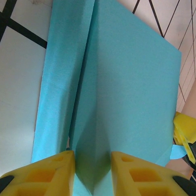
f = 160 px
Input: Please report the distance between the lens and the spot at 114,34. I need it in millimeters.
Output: 100 mm or so.
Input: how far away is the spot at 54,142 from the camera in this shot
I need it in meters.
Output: The camera is 0.095 m from the spot at 54,142.
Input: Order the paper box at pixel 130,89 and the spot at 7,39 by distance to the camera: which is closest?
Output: Closer: the spot at 7,39
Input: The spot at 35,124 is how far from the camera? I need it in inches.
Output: 4.2 in.
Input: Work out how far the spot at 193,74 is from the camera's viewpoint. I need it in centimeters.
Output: The depth is 58.4 cm.
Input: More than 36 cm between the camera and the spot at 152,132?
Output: No
